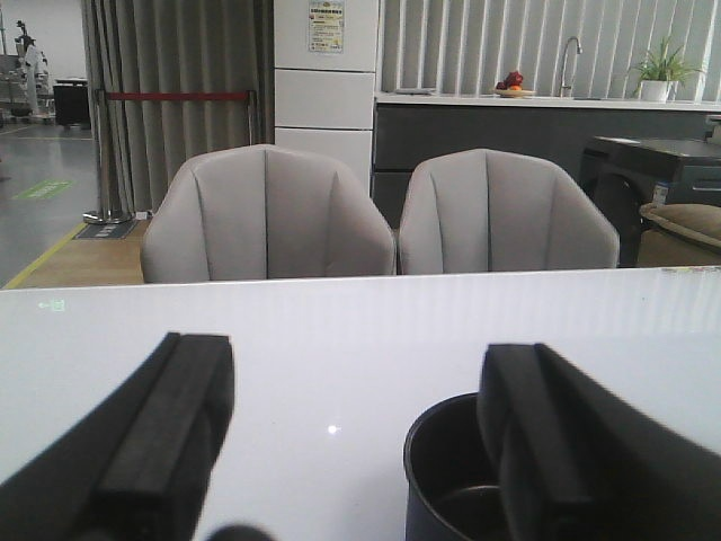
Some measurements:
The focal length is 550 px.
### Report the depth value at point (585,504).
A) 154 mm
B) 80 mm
B)

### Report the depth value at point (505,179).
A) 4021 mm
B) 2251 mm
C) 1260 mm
C)

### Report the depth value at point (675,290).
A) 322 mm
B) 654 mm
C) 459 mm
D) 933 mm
D)

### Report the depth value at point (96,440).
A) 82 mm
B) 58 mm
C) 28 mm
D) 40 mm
A)

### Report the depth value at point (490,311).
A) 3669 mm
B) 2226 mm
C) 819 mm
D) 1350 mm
C)

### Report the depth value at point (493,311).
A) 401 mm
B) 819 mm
B)

